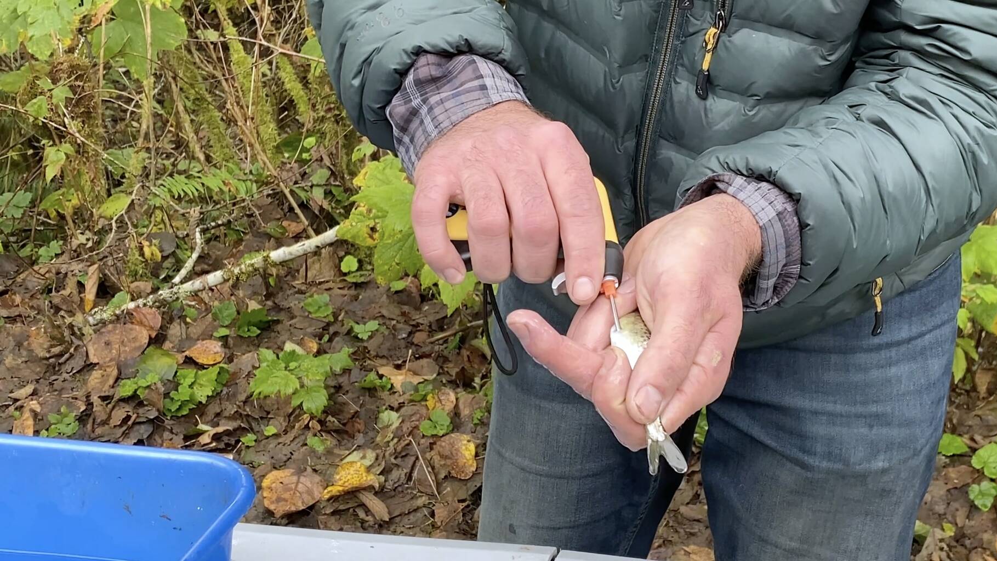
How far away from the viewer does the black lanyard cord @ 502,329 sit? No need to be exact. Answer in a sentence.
Relative to the camera, the black lanyard cord @ 502,329 sits at a depth of 0.83 metres.

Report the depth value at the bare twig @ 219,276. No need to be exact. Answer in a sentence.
The camera sees the bare twig @ 219,276 at a depth of 1.60 metres.

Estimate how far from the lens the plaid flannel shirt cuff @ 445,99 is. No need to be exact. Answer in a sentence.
Seen from the camera, the plaid flannel shirt cuff @ 445,99 lies at a depth of 0.71 metres.

